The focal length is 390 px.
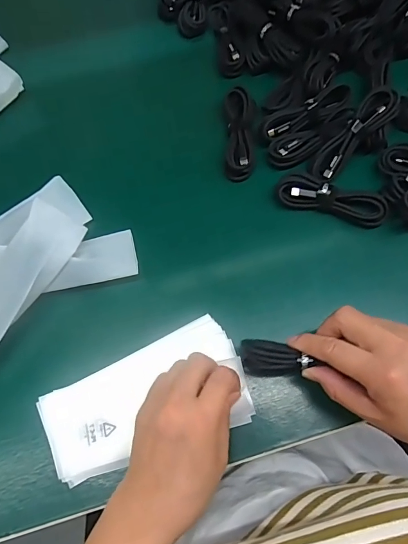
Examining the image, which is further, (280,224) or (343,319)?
(280,224)

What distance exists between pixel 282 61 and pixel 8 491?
0.51 meters

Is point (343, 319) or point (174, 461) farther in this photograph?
point (343, 319)

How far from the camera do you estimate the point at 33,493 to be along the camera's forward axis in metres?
0.32

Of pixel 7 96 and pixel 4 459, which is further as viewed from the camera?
pixel 7 96

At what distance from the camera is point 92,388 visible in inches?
13.70

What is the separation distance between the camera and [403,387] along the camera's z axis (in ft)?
0.85

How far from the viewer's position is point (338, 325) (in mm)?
299

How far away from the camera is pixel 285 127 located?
0.42m

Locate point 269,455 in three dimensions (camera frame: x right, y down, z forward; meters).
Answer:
(0.064, 0.178, 0.379)

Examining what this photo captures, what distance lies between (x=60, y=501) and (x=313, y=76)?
1.580 feet

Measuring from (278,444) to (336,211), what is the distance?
0.737 feet

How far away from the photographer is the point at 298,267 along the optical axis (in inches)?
15.30

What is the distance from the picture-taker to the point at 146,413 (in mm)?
302

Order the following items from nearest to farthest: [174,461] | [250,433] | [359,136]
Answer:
[174,461], [250,433], [359,136]

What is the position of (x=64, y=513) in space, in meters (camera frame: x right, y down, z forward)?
(-0.115, 0.198, 0.320)

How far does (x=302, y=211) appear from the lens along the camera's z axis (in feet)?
1.31

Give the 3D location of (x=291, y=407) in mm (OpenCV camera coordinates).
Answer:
(76, 117, 338)

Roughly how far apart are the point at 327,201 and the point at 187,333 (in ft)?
0.62

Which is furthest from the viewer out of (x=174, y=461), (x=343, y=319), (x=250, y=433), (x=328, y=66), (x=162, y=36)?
(x=162, y=36)

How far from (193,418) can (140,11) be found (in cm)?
51.0

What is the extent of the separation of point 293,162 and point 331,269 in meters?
0.12

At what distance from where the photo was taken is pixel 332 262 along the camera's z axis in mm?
391
